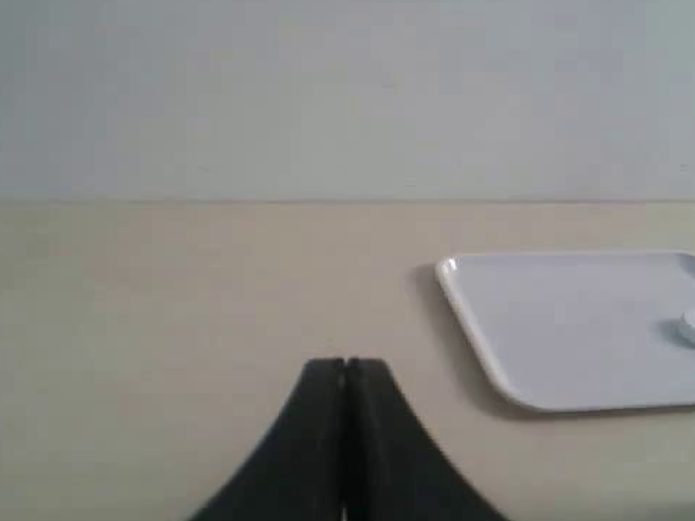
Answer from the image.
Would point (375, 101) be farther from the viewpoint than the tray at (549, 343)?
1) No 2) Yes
2)
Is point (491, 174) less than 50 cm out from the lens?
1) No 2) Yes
1)
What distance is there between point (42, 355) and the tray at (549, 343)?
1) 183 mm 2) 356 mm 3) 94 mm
2)
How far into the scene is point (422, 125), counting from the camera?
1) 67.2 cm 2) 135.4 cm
1)
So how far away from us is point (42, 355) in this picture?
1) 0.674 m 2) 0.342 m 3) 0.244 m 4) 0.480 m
4)
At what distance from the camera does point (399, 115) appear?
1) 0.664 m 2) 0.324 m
1)
